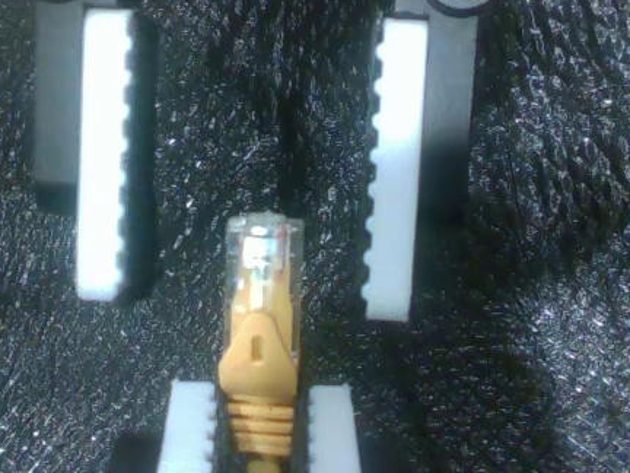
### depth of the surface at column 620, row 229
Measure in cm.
Estimated at 39.2 cm.

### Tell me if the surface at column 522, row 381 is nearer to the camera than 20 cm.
No

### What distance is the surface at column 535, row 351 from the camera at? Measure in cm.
38.9 cm or so.

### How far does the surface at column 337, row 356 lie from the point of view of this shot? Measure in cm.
The camera is 40.3 cm from the surface at column 337, row 356.

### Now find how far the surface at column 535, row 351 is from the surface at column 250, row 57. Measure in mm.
Somewhere around 191 mm.

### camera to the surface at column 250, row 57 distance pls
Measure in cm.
I'd say 43.3 cm.

